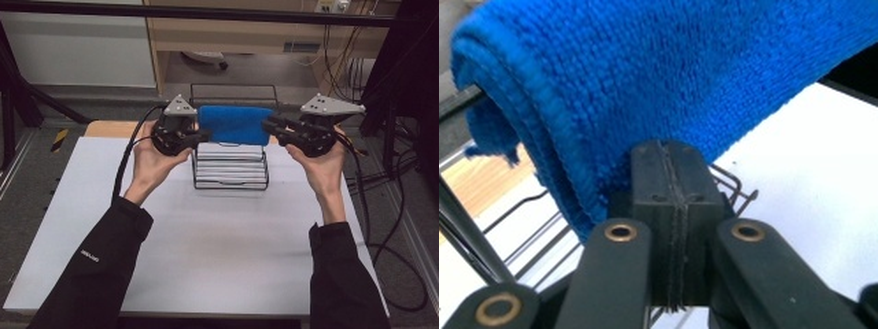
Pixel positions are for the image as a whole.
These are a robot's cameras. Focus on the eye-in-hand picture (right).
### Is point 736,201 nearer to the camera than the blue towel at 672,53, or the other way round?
The blue towel at 672,53, I think.

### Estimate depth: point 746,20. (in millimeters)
Depth: 133 mm.

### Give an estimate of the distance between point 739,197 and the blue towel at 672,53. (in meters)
Around 0.283 m, point to point.

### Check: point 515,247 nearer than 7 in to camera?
no

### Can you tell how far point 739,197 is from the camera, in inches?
About 15.1 in from the camera.

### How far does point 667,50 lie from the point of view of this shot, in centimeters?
11.7 cm.

